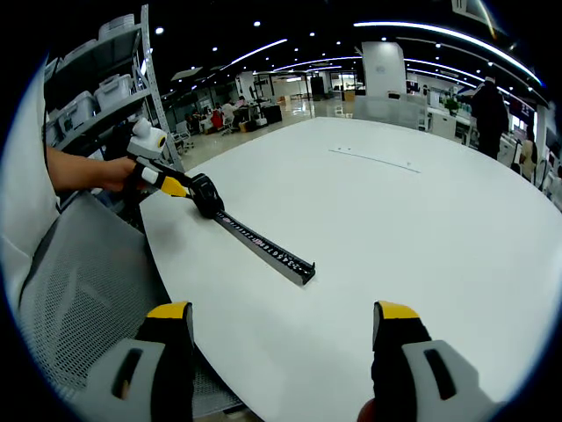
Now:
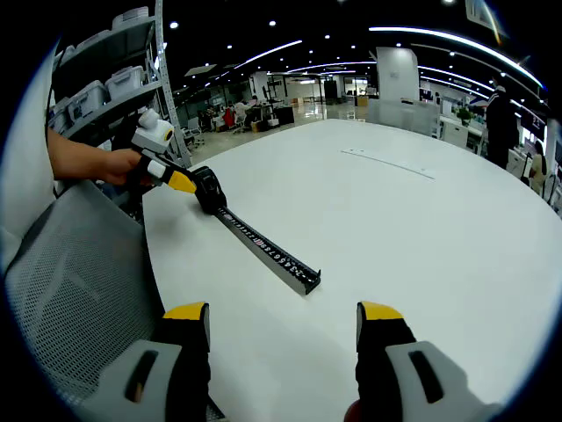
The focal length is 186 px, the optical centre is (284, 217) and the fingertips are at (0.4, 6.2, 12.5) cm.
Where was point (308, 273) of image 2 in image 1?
[304, 265]
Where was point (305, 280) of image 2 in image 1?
[301, 273]
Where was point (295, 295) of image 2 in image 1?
[293, 287]
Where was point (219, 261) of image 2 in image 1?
[221, 261]
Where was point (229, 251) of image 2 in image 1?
[230, 252]
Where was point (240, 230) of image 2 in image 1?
[239, 232]
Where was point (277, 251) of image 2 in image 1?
[275, 248]
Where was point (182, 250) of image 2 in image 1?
[183, 253]
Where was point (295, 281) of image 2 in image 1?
[293, 274]
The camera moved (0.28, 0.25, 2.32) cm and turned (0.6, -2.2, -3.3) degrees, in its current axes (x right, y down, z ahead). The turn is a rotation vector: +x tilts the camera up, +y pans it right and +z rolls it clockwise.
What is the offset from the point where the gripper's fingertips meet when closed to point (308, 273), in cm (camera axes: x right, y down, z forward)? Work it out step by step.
In image 1: (304, 265)
Lens distortion: small
Without the rotation = (304, 265) rotated by (-0.6, 2.2, 3.3) degrees = (308, 269)
Disparity in y = 269 - 273 = -4 px, too small to triangulate
Estimated depth ≈ 20.2 cm
Right of the camera ≈ 2.8 cm
Down from the camera ≈ 6.3 cm
From the fingertips = (right, down, depth) - fingertips = (2.8, 6.3, 20.2) - (0.4, 6.2, 12.5) = (2.4, 0.1, 7.7) cm
Between the fingers? no
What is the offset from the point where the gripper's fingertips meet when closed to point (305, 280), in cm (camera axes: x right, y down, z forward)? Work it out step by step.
In image 1: (301, 273)
Lens distortion: small
Without the rotation = (301, 273) rotated by (-0.6, 2.2, 3.3) degrees = (305, 276)
Disparity in y = 276 - 280 = -4 px, too small to triangulate
Estimated depth ≈ 19.4 cm
Right of the camera ≈ 2.3 cm
Down from the camera ≈ 6.9 cm
From the fingertips = (right, down, depth) - fingertips = (2.3, 6.9, 19.4) - (0.4, 6.2, 12.5) = (1.9, 0.7, 6.9) cm
Between the fingers? no
